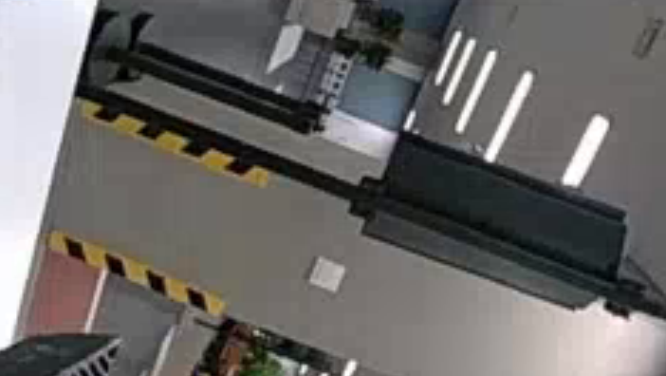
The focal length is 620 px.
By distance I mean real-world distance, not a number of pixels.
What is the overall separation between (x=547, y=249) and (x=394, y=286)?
87.5 centimetres

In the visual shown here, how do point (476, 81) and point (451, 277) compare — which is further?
point (476, 81)

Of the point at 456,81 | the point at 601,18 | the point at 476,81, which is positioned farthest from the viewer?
the point at 456,81

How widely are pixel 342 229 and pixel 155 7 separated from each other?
1.308 m

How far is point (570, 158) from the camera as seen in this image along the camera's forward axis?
4.397m

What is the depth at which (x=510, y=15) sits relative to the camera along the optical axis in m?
8.023

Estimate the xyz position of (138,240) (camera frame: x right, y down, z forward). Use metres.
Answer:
(-0.785, 0.211, 2.517)

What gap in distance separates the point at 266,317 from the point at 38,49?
2.181m

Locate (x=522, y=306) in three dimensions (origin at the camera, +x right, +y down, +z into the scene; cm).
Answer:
(75.0, 46.7, 244.0)

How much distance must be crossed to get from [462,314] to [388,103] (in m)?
9.156

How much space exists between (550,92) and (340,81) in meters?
6.211

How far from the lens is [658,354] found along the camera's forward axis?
8.072ft

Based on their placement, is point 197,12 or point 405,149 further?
point 197,12

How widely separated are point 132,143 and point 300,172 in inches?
39.78

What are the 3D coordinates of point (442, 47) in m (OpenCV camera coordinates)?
(1.996, -2.573, 11.078)

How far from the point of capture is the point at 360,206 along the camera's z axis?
165.7 centimetres

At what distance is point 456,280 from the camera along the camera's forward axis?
2.435 m

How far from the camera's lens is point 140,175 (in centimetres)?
242.1

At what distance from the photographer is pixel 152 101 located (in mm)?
2552

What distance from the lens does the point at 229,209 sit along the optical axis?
243.7cm

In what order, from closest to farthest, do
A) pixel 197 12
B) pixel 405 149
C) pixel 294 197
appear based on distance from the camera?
pixel 405 149
pixel 294 197
pixel 197 12

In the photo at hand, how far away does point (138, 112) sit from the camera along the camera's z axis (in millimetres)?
1649

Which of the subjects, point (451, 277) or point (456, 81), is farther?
point (456, 81)
